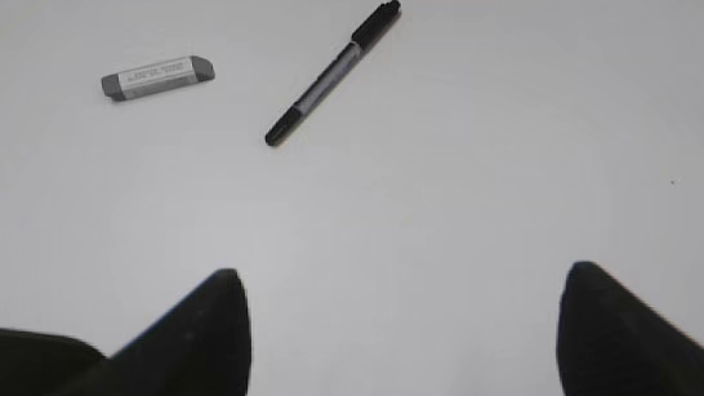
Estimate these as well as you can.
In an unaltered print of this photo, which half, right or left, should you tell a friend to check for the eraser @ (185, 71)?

Left

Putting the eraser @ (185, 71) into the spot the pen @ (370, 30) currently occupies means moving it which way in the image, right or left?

Right

